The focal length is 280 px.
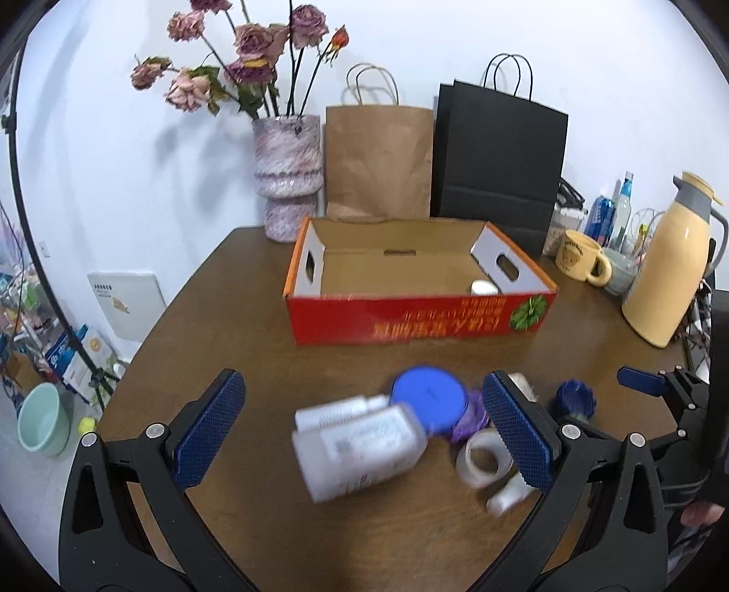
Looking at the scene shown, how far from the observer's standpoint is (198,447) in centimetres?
6.4

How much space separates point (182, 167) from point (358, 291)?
52.9cm

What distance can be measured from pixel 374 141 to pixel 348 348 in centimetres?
37.2

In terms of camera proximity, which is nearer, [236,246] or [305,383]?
[305,383]

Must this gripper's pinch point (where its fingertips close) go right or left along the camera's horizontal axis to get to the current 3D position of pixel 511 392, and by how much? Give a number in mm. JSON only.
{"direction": "right", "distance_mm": 54}

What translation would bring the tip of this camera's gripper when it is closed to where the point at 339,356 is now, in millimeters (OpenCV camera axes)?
(-24, 39, 165)

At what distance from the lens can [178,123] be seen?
0.460 meters

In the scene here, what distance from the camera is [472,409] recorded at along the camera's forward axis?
221 mm

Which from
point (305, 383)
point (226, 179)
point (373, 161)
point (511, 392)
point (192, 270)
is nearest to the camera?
point (511, 392)

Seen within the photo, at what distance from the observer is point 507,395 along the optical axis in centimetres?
8.5

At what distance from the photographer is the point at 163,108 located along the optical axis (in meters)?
0.431

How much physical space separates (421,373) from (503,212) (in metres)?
0.395

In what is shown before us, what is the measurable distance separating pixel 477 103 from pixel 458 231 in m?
0.240

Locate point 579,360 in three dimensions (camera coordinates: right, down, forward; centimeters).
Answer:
(29.1, 9.7, 28.4)

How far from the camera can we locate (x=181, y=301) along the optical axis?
35.9 cm

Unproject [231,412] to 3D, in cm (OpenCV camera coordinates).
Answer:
(-5.0, 4.7, 9.0)

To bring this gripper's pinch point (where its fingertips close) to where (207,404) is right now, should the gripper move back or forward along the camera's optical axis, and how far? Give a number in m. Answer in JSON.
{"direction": "back", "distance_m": 0.055}

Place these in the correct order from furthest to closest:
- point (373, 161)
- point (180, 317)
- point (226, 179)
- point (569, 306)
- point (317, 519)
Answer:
1. point (226, 179)
2. point (373, 161)
3. point (569, 306)
4. point (180, 317)
5. point (317, 519)

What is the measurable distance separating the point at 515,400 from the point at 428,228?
42.1 cm

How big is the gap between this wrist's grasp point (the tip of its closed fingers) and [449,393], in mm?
127

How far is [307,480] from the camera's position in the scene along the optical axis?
130 mm

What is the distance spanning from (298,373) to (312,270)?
156 millimetres

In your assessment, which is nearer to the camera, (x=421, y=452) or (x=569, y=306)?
(x=421, y=452)

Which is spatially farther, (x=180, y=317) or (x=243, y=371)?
(x=180, y=317)

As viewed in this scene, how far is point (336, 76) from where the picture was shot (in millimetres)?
434

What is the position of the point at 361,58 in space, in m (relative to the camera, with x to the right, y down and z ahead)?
(-0.003, -0.449, 0.411)

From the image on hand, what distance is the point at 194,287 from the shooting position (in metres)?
0.389
